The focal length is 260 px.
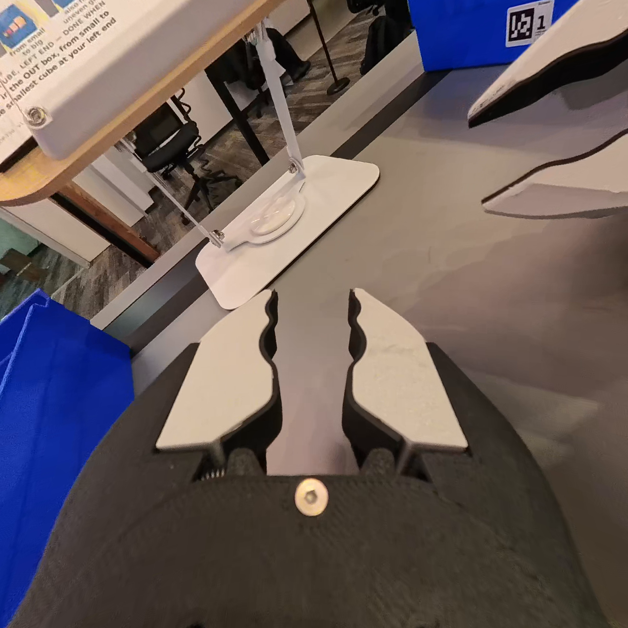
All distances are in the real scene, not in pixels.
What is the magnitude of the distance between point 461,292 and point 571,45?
0.113m

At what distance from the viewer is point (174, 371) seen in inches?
3.16

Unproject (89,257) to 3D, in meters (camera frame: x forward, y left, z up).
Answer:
(3.293, 2.810, 0.705)

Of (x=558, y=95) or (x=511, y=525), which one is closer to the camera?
(x=511, y=525)

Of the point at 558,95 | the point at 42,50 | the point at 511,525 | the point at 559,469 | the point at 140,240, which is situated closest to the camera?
the point at 511,525

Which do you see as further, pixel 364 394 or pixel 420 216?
pixel 420 216

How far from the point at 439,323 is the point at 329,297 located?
0.291 feet

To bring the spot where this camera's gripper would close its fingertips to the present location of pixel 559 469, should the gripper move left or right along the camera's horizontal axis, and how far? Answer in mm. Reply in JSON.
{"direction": "right", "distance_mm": 103}

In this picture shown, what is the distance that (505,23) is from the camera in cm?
25.7

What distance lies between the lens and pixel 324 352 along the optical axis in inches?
7.69

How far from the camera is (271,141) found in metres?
2.711

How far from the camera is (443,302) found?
17.4cm

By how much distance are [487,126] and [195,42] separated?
25.0 cm

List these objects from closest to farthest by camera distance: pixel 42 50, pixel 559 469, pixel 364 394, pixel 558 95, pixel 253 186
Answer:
pixel 364 394, pixel 559 469, pixel 42 50, pixel 558 95, pixel 253 186

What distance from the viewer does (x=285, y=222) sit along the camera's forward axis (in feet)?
0.984

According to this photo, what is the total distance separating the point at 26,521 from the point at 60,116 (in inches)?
8.77

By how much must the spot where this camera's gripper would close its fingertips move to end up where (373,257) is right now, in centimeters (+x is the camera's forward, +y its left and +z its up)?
(8.1, -5.0, 3.7)

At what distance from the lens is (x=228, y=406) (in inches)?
2.74

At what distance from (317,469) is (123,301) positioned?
1.338 feet

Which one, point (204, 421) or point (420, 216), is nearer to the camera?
point (204, 421)

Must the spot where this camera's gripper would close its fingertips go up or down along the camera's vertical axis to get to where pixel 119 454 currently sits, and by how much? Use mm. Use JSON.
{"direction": "down", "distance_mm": 42}

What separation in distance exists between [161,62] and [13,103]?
97 millimetres

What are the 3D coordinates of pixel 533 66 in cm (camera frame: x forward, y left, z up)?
(10.0, -8.4, 9.4)

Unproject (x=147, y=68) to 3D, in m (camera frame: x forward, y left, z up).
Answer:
(0.170, 0.108, 0.159)

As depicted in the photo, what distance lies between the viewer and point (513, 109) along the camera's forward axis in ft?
0.376

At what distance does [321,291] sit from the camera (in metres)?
0.229

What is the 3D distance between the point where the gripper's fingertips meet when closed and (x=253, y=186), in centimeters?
34.9
